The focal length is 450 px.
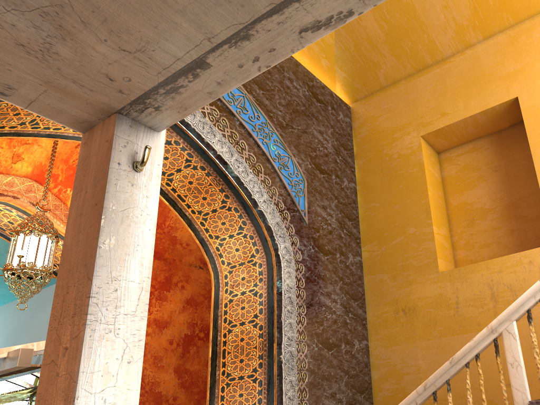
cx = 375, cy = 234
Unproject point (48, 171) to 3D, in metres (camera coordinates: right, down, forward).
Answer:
(-4.23, -0.81, 5.74)

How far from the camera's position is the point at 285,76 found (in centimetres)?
684

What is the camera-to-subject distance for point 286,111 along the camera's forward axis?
6.63 meters

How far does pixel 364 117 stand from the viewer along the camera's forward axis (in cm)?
826

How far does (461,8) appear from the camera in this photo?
6869mm

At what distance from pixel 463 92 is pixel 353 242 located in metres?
3.00

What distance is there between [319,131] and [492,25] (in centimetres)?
320

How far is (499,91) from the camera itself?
693cm

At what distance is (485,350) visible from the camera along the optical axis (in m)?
5.99

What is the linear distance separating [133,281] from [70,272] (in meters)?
0.21

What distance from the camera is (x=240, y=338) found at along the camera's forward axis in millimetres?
5536

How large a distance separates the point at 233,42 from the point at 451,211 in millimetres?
6371

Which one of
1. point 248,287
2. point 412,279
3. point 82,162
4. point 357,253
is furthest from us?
point 357,253

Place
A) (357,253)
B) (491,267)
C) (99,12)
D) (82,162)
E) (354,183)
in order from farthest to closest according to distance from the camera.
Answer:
(354,183), (357,253), (491,267), (82,162), (99,12)

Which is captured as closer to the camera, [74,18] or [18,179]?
[74,18]

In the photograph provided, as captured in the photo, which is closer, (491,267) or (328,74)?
(491,267)

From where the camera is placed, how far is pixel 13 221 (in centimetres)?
650

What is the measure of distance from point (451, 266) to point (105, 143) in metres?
5.92

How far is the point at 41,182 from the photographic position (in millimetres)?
6321

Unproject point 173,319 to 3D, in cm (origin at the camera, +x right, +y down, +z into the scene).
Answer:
(-350, 147, 775)

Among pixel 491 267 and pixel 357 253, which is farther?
pixel 357 253

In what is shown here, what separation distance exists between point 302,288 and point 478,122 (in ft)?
12.7

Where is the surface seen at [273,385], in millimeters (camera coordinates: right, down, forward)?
(-1155, 1705, 5071)
